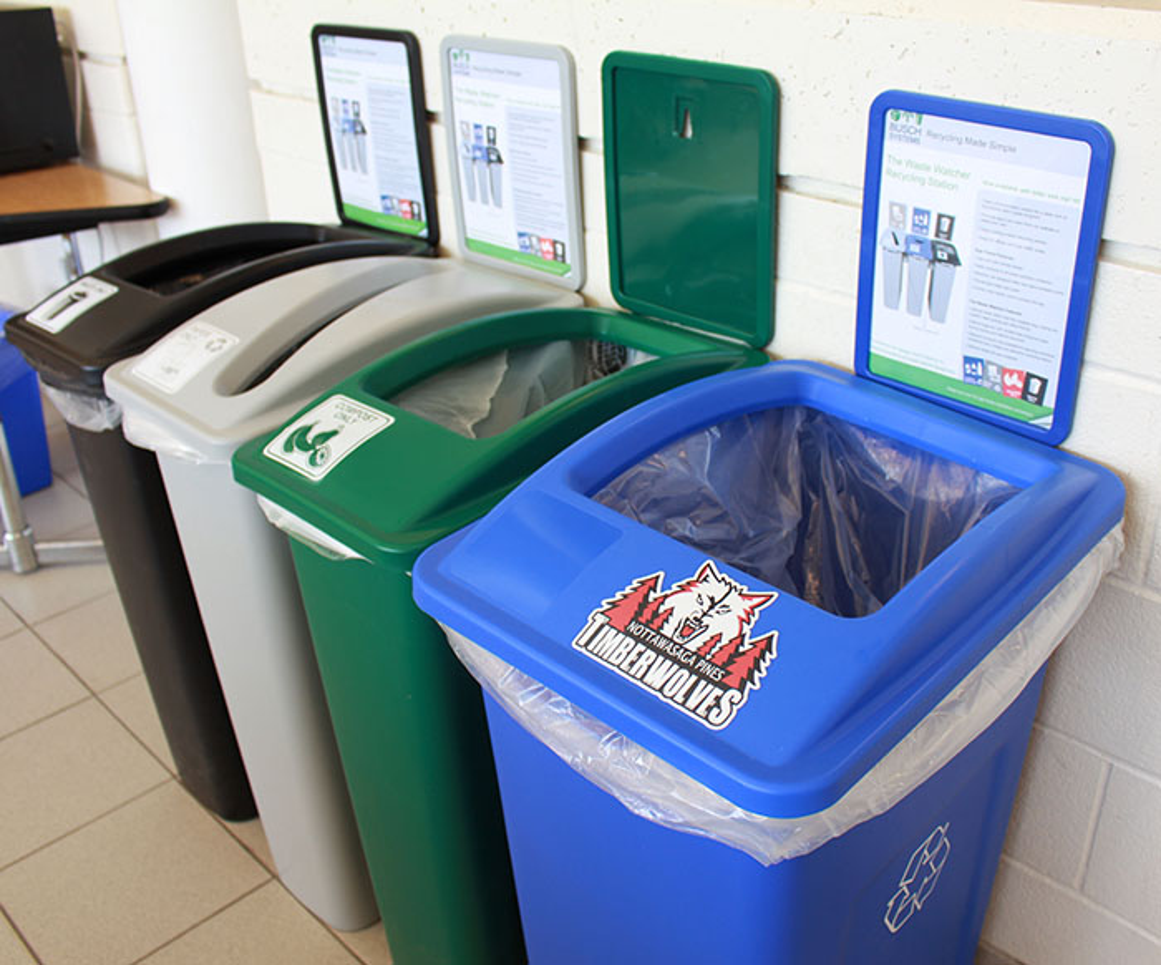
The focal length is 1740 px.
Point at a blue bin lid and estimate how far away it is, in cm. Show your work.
Location: (793, 645)
Edges: (440, 620), (1112, 526)
Span in pixels = √((1112 - 440)² + (620 - 526)²) = 679 px
Physical span ≈ 54.2 cm
Distance from the camera = focal length × physical span / span in pixels = 1740 × 54.2 / 679 = 138.9 cm
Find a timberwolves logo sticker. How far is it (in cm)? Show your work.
Location: (685, 642)
Edges: (589, 620), (770, 660)
Span in pixels = √((770 - 589)² + (660 - 620)²) = 185 px
Physical span ≈ 14.4 cm
Distance from the camera = focal length × physical span / span in pixels = 1740 × 14.4 / 185 = 135.4 cm
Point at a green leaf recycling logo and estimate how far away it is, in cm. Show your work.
Location: (325, 435)
Edges: (267, 458), (387, 413)
Span in pixels = √((387 - 267)² + (458 - 413)²) = 128 px
Physical span ≈ 12.1 cm
Distance from the camera = focal length × physical span / span in pixels = 1740 × 12.1 / 128 = 164.5 cm
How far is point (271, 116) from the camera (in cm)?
233.3
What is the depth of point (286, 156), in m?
2.357
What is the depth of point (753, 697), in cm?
130.1
